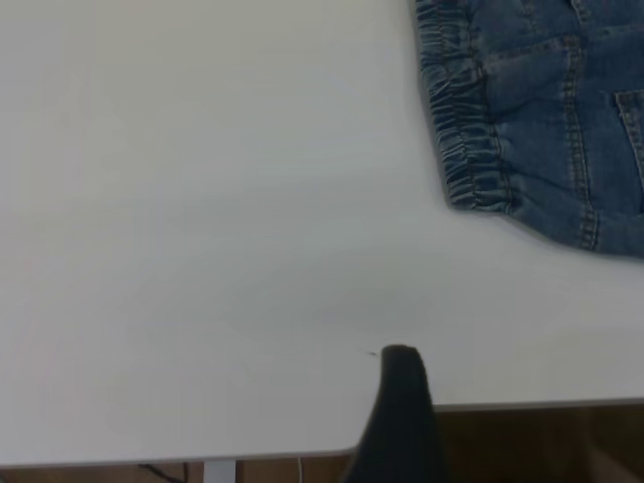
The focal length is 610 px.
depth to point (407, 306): 16 in
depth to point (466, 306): 16 in
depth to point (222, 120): 20 in
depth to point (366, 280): 17 in
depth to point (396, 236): 17 in
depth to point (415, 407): 4 in
